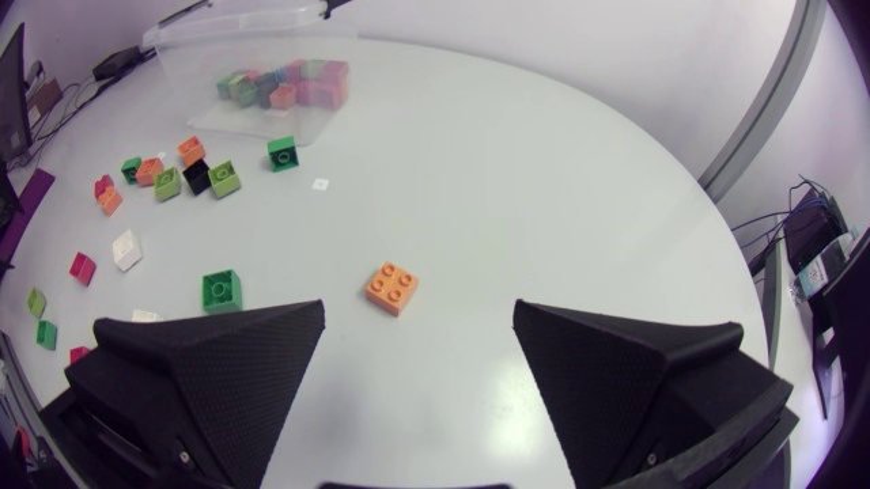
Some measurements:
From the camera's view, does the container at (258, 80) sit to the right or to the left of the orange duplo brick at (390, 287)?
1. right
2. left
2
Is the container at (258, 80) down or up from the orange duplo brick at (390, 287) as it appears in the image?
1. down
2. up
2
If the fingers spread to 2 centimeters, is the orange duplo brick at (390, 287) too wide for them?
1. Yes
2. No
1
